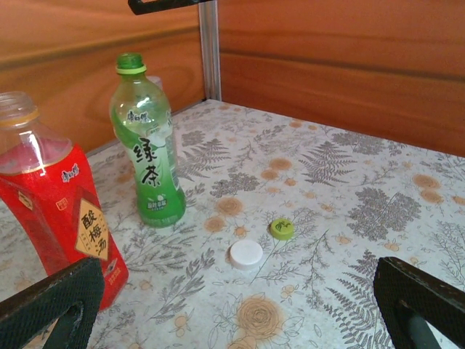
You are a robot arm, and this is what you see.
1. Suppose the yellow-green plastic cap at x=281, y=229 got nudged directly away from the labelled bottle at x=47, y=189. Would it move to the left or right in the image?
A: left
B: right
B
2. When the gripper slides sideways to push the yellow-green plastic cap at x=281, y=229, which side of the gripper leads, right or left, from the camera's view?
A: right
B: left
A
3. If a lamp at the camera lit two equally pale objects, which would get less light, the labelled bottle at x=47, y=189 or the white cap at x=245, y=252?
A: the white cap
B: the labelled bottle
A
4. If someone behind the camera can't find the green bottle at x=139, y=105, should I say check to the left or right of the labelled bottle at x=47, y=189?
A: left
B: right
B
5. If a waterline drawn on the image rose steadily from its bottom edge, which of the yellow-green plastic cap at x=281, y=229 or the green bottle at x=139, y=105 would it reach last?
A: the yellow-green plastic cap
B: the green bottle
B
